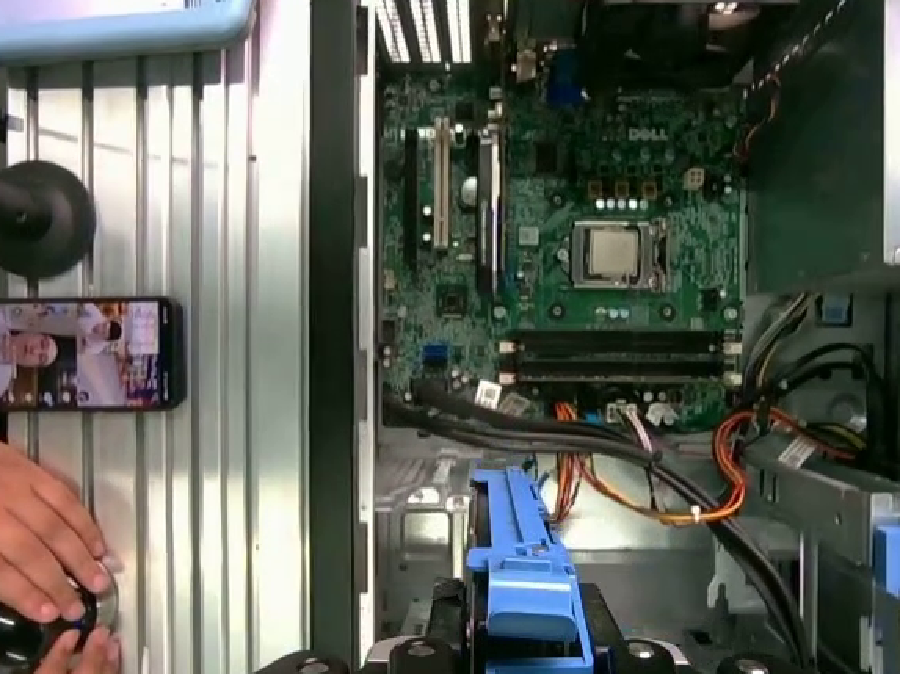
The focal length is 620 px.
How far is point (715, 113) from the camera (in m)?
0.414
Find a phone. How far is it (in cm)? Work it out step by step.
Position in the image: (58, 355)
Edge pixels: (81, 299), (82, 409)
Apparent span = √((82 - 81)² + (409 - 299)²) = 110 px
Real span ≈ 7.6 cm
Depth = focal length × real span / apparent span = 620 × 7.6 / 110 = 42.8 cm
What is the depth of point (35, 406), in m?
0.429
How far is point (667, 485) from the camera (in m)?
0.361
